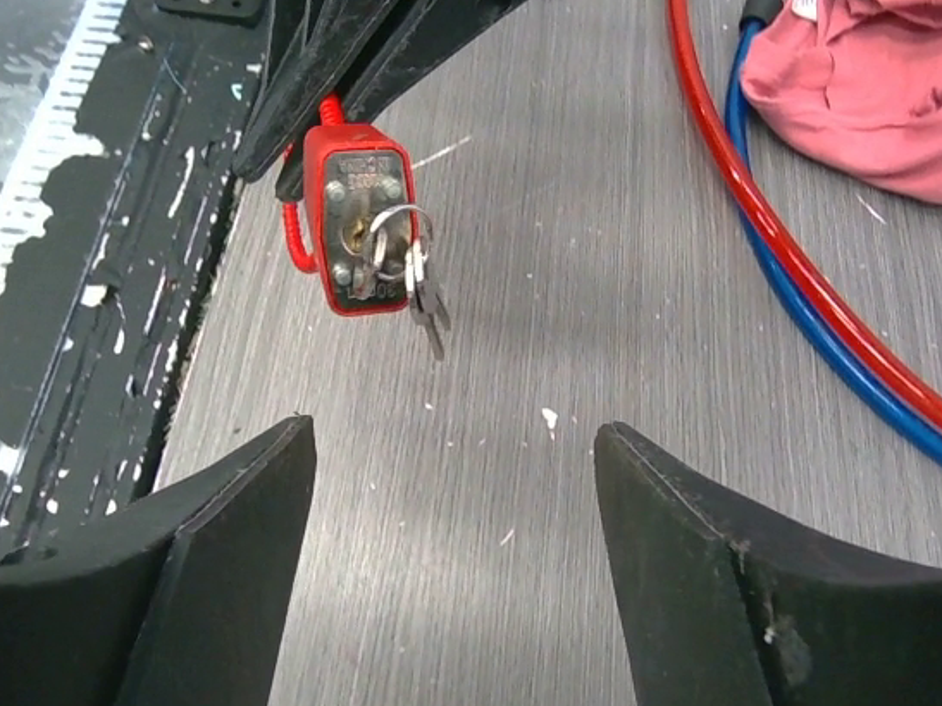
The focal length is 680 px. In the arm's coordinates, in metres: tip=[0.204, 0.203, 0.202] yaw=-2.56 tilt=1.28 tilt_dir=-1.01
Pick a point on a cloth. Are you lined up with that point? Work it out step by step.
Cloth: at (887, 66)
Going straight down, the gripper lands at: (426, 549)
Error right in the picture ≈ 0.291 m
Error up in the picture ≈ 0.303 m
Picture right, in the arm's axes = (cos(yaw), sin(yaw)) = (cos(-2.56), sin(-2.56)) = (-0.836, -0.549)
Picture up, in the arm's axes = (-sin(yaw), cos(yaw)) = (0.549, -0.836)
Move = error right × picture right + error up × picture up = 0.291 × (-0.836, -0.549) + 0.303 × (0.549, -0.836) = (-0.077, -0.413) m
Goal = tip + move = (0.204, 0.203) + (-0.077, -0.413) = (0.127, -0.210) m
Length of the move = √((-0.077)² + (-0.413)²) = 0.420 m
Lined up (within 0.02 m)? 0.420 ≥ 0.02, so no
